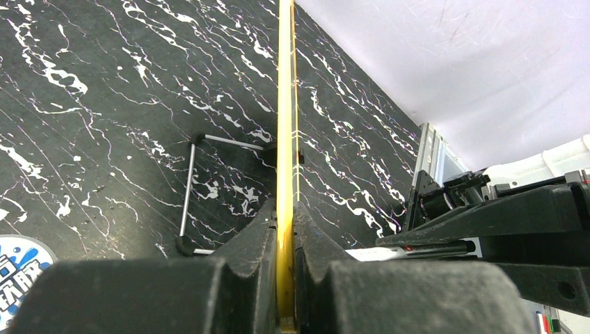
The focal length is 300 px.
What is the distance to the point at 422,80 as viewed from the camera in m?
0.735

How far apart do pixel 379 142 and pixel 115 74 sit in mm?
497

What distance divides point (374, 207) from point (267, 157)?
0.738 feet

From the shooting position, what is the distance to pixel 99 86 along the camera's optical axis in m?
0.352

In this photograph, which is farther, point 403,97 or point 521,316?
point 403,97

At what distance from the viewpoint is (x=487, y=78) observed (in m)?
0.679

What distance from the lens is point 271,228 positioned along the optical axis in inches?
4.04

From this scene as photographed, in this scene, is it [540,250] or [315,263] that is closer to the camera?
[315,263]

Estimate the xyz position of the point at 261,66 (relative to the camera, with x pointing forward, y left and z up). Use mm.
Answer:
(532, 49, 184)

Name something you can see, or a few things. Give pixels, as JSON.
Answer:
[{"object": "thin wire leg", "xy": [187, 188]}]

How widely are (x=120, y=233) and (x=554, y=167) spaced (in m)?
0.572

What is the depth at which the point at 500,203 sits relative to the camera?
0.556 feet

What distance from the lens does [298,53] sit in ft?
2.008

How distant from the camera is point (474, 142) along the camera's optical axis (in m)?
0.794

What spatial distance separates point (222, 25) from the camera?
0.520 metres

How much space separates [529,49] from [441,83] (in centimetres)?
17.4

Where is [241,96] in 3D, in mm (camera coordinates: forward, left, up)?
(473, 76, 116)

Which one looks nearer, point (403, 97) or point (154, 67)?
point (154, 67)
